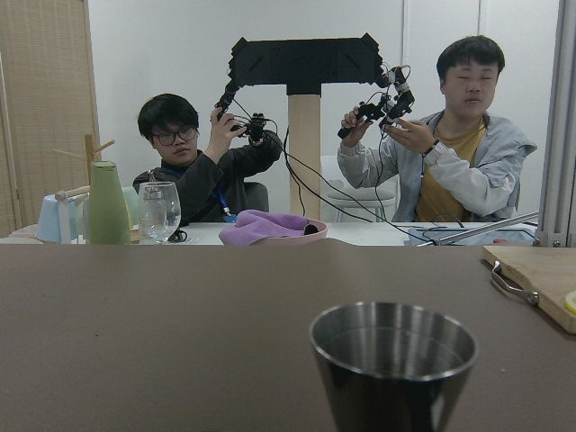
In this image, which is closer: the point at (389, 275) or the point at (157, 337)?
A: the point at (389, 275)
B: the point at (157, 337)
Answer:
B
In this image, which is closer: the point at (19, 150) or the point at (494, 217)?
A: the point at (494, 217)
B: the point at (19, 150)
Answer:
A
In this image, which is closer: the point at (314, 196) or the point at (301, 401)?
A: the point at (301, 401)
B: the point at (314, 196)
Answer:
A
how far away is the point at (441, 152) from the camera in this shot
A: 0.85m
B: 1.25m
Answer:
B
